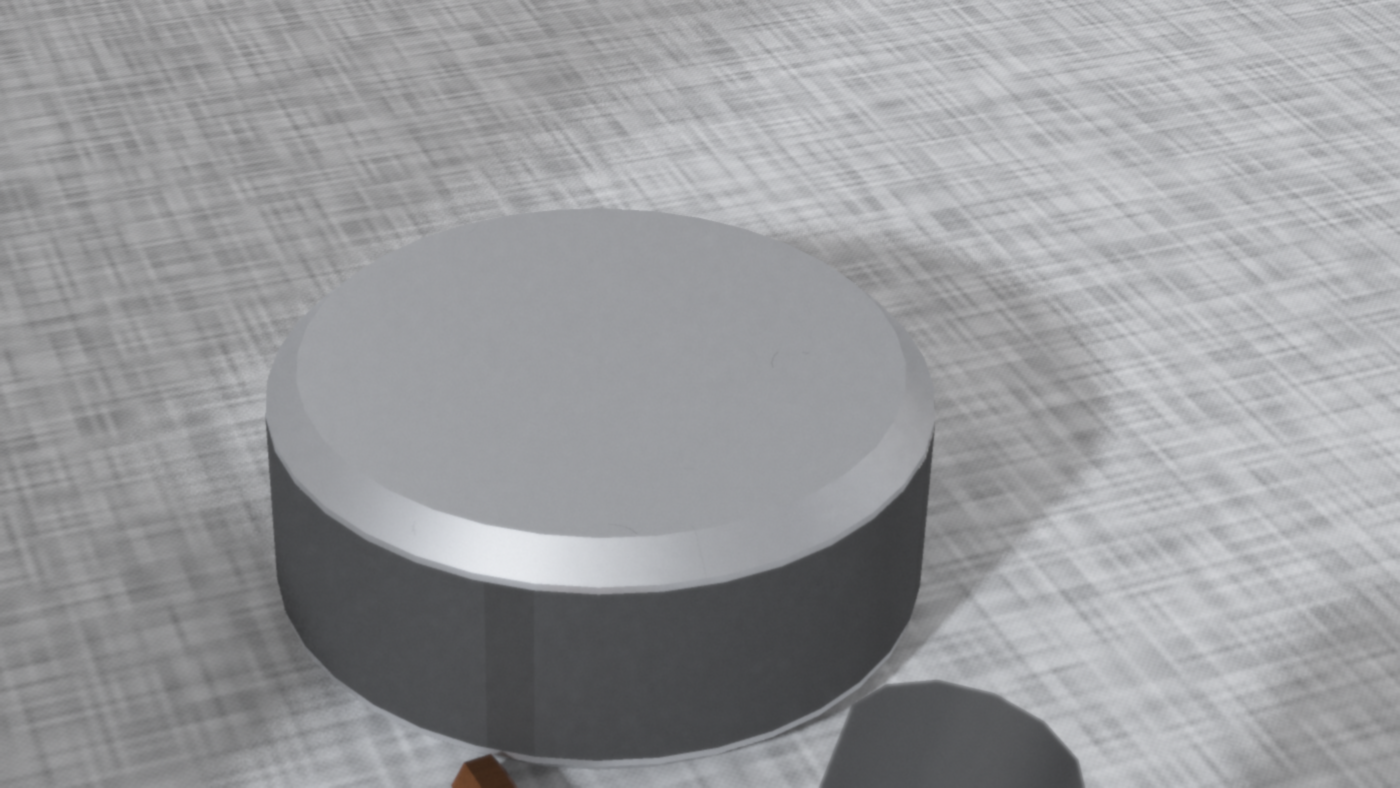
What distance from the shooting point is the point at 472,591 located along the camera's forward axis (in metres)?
0.309

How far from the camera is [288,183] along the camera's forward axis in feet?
1.465

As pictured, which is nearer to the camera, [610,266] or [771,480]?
[771,480]

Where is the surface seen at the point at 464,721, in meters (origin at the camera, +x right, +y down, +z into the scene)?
(-0.028, 0.039, 0.321)

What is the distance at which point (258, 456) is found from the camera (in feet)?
1.247

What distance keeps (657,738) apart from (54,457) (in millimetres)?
109

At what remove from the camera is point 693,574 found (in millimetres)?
308

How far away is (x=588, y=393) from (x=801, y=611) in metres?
0.039

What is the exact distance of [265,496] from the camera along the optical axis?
1.221 feet

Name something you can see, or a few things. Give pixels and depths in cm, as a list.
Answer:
- can (599, 486): 31.6 cm

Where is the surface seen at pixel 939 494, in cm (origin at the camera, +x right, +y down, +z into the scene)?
(3.4, 1.4, 37.7)

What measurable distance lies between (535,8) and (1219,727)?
0.226 metres

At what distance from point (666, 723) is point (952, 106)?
18.9cm

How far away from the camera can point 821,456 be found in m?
0.322

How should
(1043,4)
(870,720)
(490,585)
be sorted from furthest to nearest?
(1043,4) → (490,585) → (870,720)

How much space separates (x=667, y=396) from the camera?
13.08 inches

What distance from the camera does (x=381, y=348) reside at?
0.340 m
